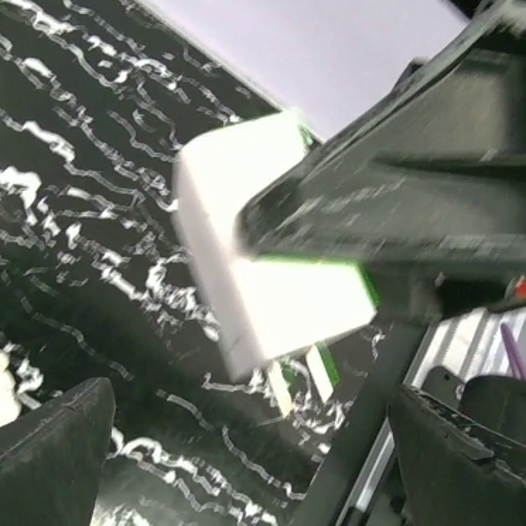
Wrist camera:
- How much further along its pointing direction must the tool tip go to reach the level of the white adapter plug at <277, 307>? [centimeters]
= 0.6
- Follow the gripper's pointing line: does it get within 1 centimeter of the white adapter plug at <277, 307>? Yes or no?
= no
